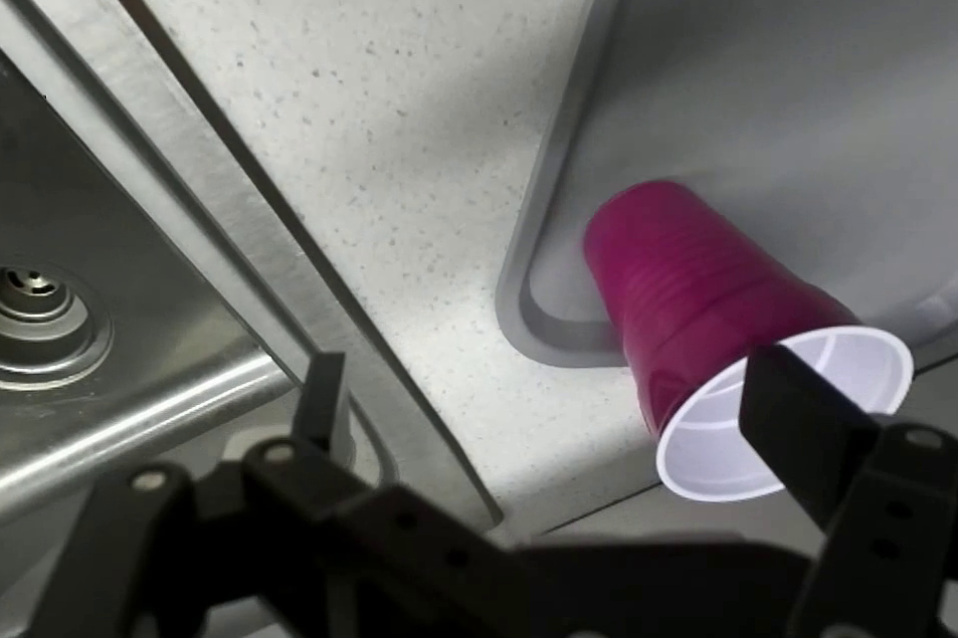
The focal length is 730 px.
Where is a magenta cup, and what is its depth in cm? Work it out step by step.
Location: (703, 296)
Endpoints: (657, 436), (779, 264)
Apparent span = sqrt((779 - 657)^2 + (436 - 264)^2) = 211 px
True span: about 8.0 cm
Depth = focal length * true span / apparent span = 730 * 8.0 / 211 = 27.7 cm
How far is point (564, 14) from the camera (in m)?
0.274
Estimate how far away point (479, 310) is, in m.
0.364
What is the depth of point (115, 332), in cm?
49.7
